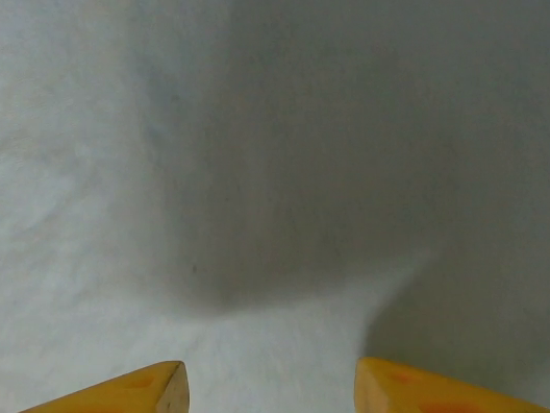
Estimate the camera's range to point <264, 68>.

approx. 8.7 centimeters

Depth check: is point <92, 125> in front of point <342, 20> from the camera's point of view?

no

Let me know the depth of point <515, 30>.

approx. 7.3 centimeters

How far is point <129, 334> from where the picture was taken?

approx. 11.6 centimeters

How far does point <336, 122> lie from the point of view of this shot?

approx. 8.5 centimeters

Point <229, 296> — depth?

approx. 10.3 centimeters

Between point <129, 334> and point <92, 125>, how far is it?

approx. 5.9 centimeters

